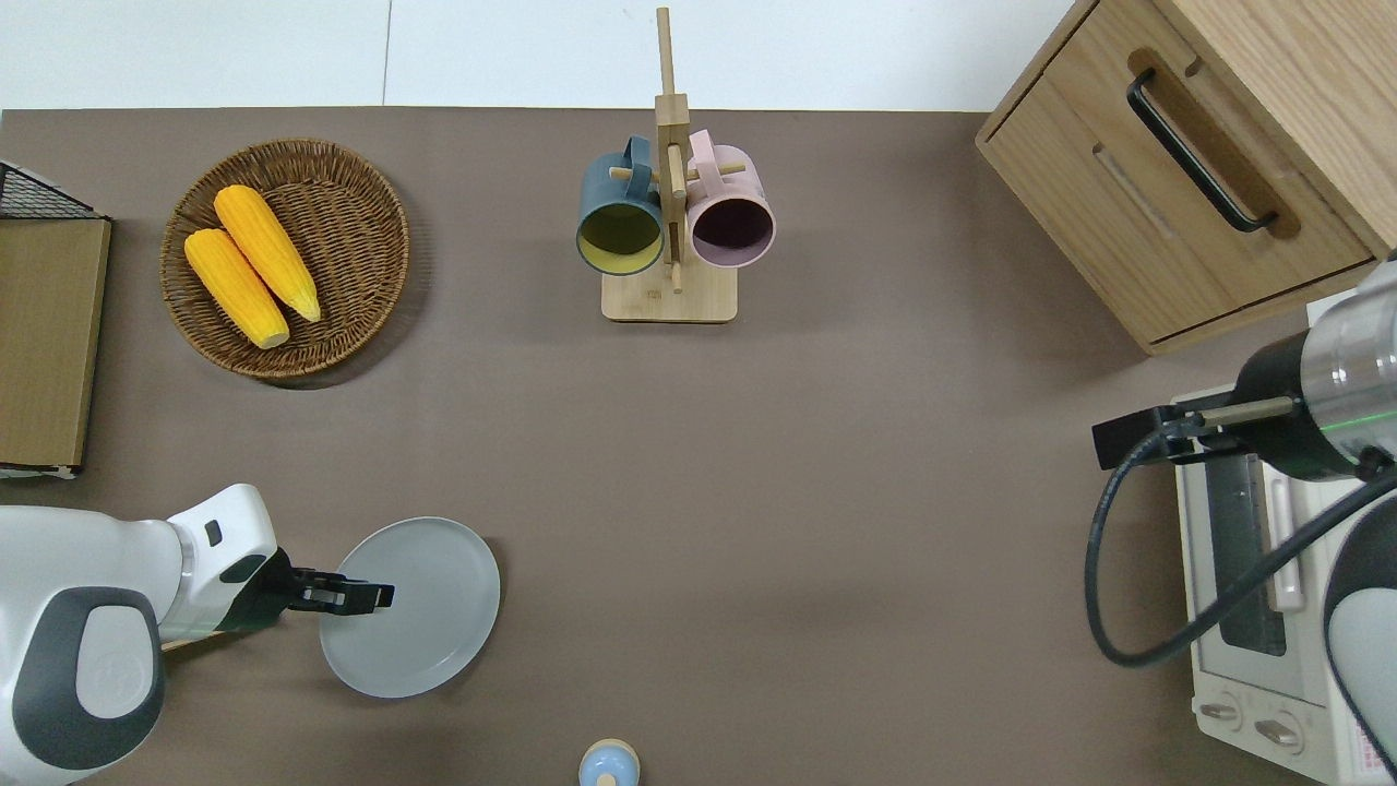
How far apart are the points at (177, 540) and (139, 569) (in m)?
0.035
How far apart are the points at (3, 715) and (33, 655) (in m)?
0.033
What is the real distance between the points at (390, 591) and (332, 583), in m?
0.067
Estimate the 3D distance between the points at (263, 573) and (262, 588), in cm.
1.2
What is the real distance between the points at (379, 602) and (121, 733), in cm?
26.2
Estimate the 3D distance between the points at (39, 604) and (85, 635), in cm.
3.4
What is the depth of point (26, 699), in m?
0.436
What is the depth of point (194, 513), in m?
0.584
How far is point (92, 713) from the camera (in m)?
0.453
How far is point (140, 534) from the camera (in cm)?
54.2
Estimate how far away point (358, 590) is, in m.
0.670
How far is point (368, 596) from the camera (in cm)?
69.4
